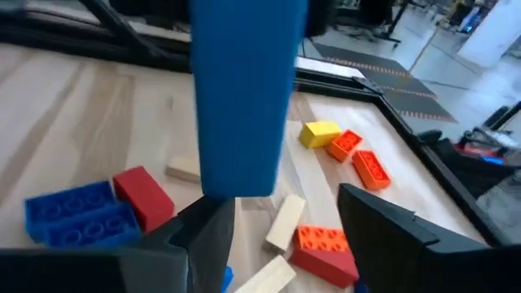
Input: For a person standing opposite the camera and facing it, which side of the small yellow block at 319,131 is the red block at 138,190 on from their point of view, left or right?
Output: right
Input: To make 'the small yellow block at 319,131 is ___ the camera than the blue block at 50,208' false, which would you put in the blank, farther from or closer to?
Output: closer to
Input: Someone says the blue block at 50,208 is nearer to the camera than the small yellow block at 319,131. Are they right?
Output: yes
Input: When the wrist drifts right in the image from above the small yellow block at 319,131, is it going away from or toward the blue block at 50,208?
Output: away from
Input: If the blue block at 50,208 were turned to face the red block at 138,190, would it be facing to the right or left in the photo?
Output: right
